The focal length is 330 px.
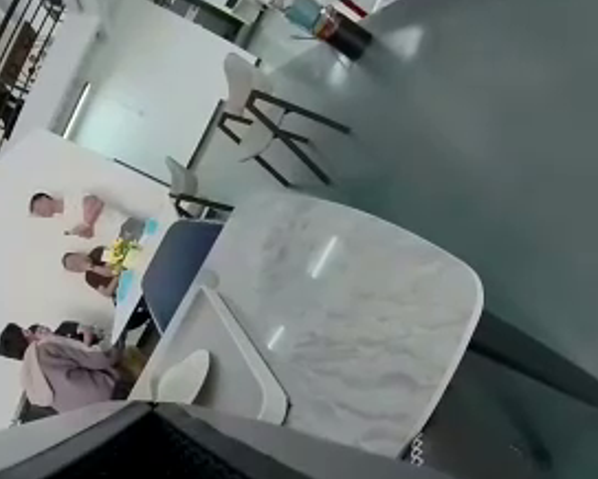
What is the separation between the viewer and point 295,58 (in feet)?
11.470

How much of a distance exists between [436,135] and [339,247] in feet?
4.034

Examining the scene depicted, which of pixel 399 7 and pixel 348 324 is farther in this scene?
pixel 399 7

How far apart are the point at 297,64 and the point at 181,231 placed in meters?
2.988

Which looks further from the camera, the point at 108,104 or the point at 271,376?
the point at 108,104

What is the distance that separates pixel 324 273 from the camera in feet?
1.455

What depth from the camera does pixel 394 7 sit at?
2238mm

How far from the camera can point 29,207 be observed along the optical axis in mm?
2396

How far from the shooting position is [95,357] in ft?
4.662

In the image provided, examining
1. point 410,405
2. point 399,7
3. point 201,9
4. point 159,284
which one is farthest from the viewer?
point 201,9

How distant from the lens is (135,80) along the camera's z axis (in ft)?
14.884

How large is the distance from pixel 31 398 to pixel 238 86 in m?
2.095

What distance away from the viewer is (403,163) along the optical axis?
5.086 feet

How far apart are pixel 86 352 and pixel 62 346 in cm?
13.9

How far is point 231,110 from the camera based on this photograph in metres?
2.048

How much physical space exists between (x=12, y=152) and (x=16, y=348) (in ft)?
6.967

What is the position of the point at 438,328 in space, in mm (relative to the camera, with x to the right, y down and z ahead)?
(119, 72, 291)

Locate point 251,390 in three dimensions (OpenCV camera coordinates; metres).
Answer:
(-0.049, 0.187, 0.400)

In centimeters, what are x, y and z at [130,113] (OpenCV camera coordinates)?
(-250.2, -206.6, 460.6)

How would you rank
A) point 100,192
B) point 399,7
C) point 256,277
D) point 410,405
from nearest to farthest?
point 410,405 → point 256,277 → point 399,7 → point 100,192

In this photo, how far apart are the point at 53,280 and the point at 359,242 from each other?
3.289m

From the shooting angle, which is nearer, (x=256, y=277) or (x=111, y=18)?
(x=256, y=277)

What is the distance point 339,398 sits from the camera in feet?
1.081
